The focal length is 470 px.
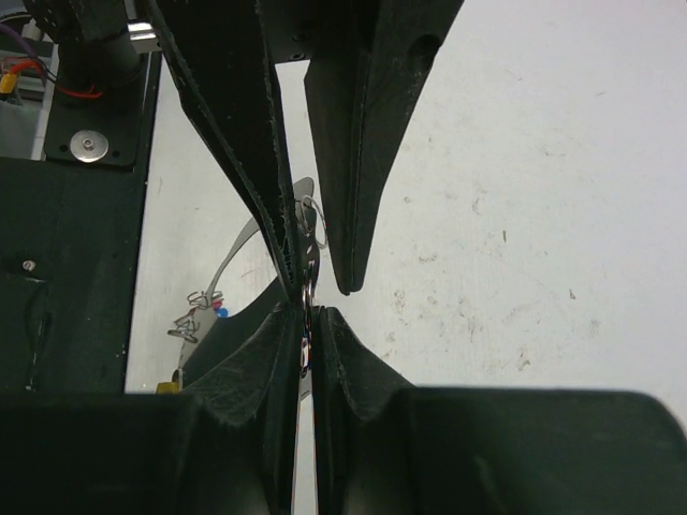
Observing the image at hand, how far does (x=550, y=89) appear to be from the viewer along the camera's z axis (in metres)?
0.56

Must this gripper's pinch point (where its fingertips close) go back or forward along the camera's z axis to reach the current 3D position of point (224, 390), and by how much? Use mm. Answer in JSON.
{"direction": "back", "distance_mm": 71}

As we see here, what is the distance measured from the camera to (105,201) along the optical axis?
36.4 centimetres

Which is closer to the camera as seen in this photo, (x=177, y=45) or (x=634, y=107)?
(x=177, y=45)

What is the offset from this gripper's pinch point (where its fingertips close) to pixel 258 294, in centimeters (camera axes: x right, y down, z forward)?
(-5.9, 1.3, 23.7)

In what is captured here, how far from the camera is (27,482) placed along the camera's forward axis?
0.03 meters

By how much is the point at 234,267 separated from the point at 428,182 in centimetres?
21.3

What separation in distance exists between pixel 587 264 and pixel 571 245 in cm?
2.6

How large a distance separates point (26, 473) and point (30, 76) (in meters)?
0.45

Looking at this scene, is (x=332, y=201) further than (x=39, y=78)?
No

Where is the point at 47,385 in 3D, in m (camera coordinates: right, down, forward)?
(-0.211, 0.092, 0.317)

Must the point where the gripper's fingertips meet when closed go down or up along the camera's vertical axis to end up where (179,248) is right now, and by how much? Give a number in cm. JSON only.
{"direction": "up", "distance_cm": 2.5}

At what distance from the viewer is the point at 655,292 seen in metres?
0.53

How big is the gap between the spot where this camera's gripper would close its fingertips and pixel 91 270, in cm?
26.9

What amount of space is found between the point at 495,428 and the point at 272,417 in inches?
2.06

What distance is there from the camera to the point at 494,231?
1.581 feet

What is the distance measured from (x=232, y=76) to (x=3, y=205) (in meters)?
0.34

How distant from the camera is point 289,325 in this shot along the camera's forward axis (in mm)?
123

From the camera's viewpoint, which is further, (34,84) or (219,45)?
(34,84)

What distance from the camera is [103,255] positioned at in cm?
35.3

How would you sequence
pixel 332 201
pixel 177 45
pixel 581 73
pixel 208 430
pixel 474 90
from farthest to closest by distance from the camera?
pixel 581 73
pixel 474 90
pixel 332 201
pixel 177 45
pixel 208 430

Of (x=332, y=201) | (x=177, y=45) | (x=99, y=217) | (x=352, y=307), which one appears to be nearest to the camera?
(x=177, y=45)

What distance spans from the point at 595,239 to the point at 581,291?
0.07 metres

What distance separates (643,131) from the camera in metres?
0.60

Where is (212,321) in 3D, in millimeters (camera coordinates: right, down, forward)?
(-106, 51, 369)

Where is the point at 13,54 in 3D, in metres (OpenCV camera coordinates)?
(-0.276, -0.170, 0.369)

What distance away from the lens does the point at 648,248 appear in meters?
0.54
